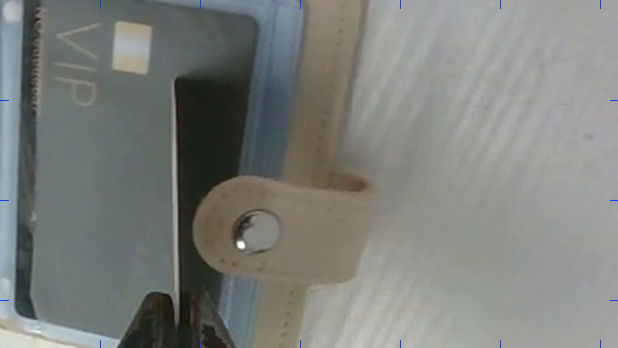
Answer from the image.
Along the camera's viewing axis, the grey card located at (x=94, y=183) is 0.179 metres out.
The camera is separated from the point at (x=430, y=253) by 0.183 metres.
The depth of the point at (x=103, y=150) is 0.176 metres.
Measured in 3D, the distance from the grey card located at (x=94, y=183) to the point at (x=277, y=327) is 0.057 metres.
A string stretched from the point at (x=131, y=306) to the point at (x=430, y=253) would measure 0.074 metres.
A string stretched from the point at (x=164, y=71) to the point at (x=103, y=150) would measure 0.025 metres.
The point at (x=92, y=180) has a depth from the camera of 0.178 metres.
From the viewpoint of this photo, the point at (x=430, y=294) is 0.186 metres away.
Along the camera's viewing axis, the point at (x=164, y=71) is 0.170 metres out.
